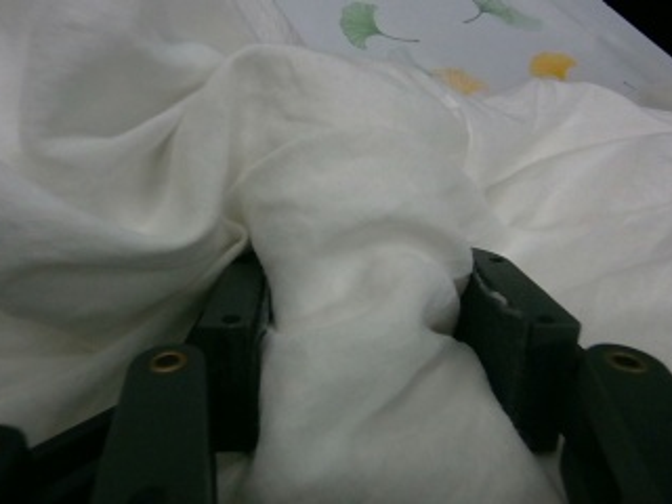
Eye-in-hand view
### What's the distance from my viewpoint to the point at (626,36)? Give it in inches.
Around 17.7 inches.

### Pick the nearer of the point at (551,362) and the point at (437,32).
The point at (551,362).

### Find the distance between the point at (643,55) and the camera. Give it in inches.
Around 17.3 inches.

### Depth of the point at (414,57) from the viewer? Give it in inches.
Around 13.5 inches.

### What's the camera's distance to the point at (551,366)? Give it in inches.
Around 2.9 inches.

